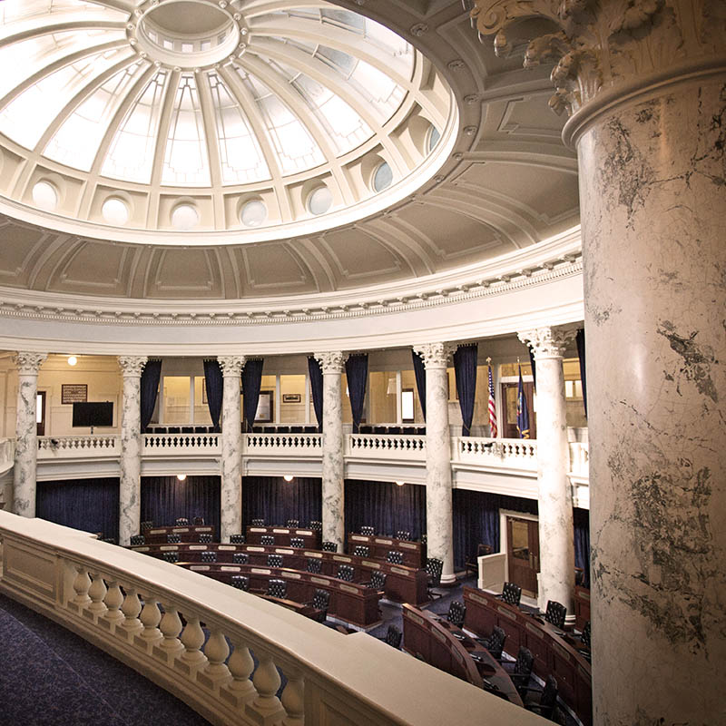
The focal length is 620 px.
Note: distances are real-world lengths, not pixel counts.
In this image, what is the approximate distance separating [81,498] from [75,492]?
0.85 ft

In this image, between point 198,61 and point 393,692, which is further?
point 198,61

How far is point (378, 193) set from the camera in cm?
1275

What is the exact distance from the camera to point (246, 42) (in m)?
11.8

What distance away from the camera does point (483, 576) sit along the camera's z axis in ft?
46.1

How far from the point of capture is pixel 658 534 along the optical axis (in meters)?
2.12

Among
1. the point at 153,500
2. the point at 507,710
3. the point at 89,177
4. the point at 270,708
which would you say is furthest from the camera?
the point at 153,500

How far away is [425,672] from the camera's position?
2391mm

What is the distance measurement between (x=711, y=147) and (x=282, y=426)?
698 inches

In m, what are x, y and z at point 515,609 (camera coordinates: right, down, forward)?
(2.51, 4.04, 10.09)

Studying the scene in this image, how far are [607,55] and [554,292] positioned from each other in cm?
1017

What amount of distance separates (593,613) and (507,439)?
11.3 m

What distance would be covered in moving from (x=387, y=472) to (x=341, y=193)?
7.20 meters

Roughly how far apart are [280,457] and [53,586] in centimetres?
1279

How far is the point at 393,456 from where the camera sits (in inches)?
630

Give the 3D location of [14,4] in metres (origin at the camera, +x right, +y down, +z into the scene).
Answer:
(-6.11, -6.29, 10.78)

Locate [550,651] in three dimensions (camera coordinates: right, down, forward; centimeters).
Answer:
(267, 410, 876)

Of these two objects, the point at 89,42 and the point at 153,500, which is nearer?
the point at 89,42

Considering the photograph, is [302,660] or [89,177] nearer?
[302,660]

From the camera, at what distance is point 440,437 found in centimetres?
1466

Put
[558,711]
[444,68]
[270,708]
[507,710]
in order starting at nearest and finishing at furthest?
[507,710] → [270,708] → [444,68] → [558,711]

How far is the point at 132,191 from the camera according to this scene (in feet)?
48.9

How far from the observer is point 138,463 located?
1716 cm
